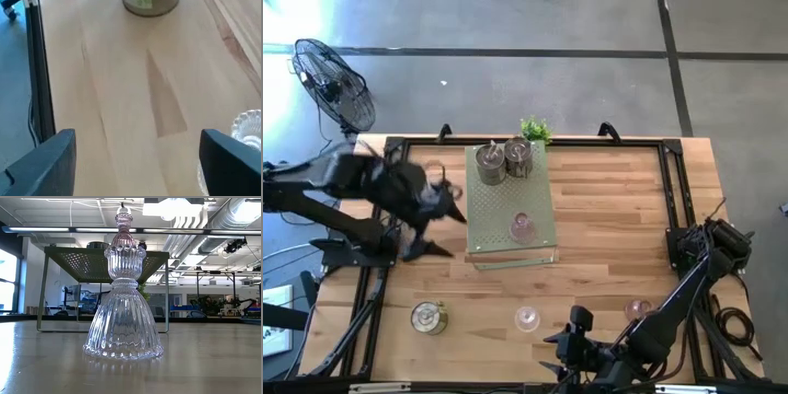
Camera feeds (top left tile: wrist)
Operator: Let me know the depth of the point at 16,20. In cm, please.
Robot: Estimated at 162.7 cm.
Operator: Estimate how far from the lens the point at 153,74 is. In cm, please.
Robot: About 37.6 cm from the camera.
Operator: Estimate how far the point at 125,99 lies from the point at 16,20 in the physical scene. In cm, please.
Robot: Estimated: 145.0 cm.
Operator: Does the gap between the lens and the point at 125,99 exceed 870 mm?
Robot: no
